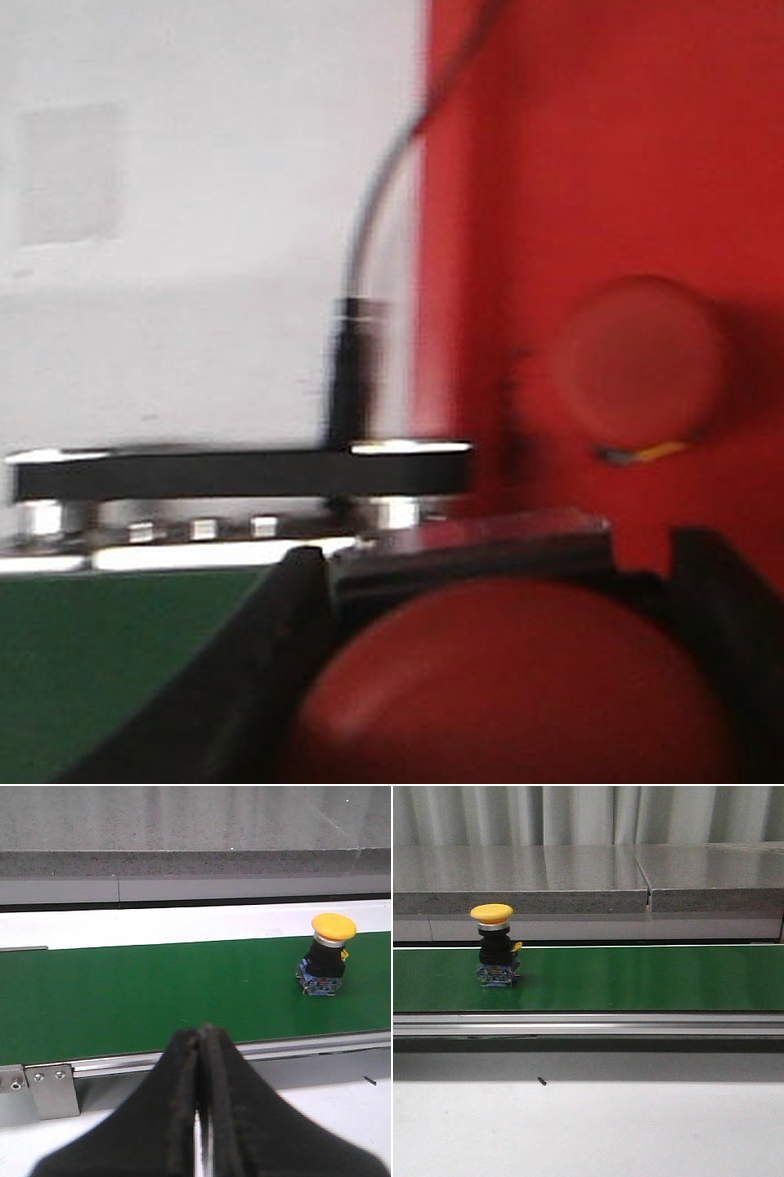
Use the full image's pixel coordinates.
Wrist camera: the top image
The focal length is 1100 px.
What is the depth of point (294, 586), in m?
0.101
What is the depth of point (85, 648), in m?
0.240
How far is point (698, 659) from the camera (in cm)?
9.7
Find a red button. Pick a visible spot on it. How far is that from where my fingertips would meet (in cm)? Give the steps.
Where the fingertips would meet: at (521, 626), depth ≈ 11.7 cm
Red button: at (509, 730), depth ≈ 8.5 cm
Forward = object depth - fingertip depth = 8.5 - 11.7 = -3.2 cm
Right of the fingertips ≈ -0.2 cm
Down from the fingertips ≈ -0.1 cm
Total distance = sqrt(forward^2 + right^2 + down^2) = sqrt((-3.2)^2 + (-0.2)^2 + (-0.1)^2) = 3.2 cm
